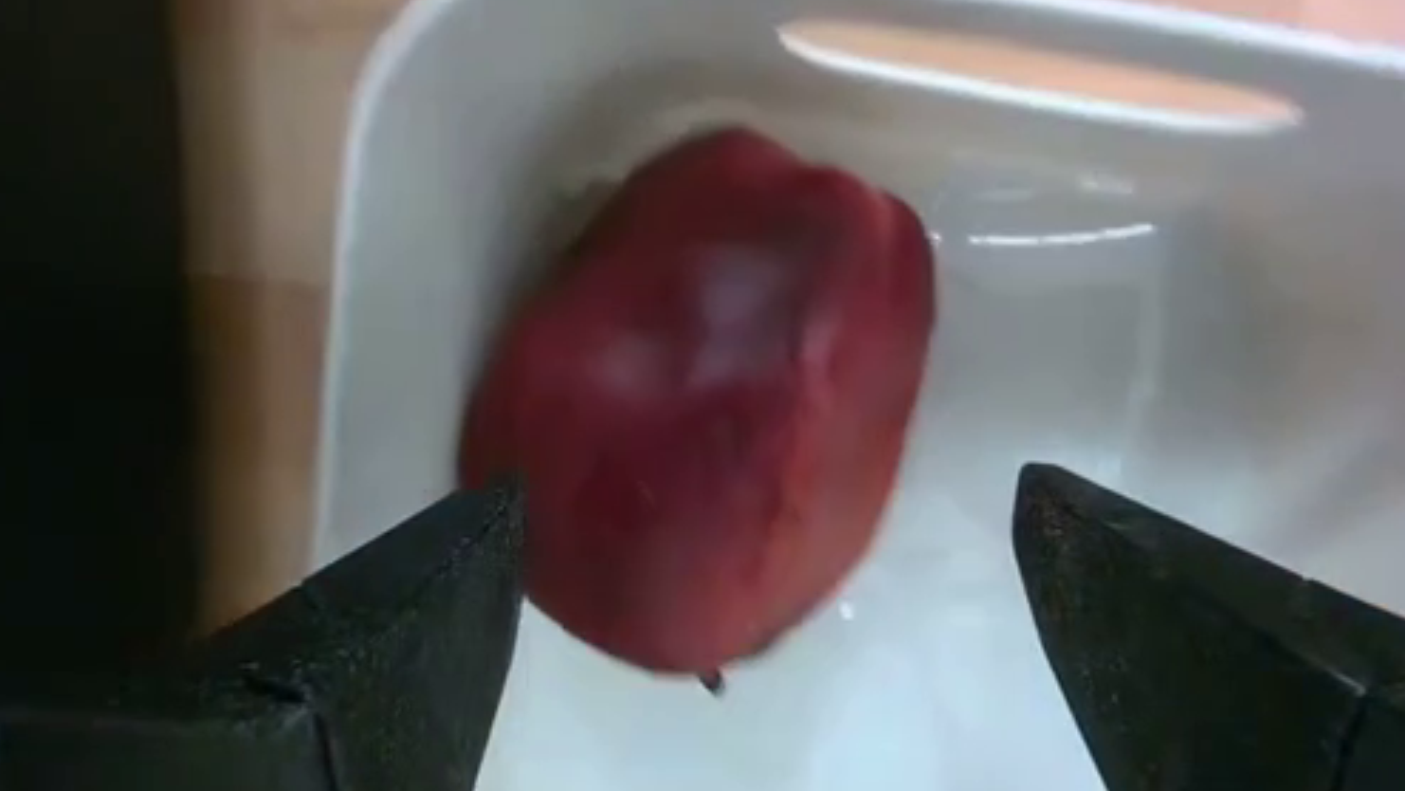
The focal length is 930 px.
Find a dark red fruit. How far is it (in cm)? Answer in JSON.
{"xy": [709, 433], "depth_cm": 12.1}
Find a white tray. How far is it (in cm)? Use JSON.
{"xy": [1281, 422], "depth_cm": 16.3}
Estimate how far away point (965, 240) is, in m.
0.168
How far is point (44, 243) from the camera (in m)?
0.154
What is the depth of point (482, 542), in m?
0.086
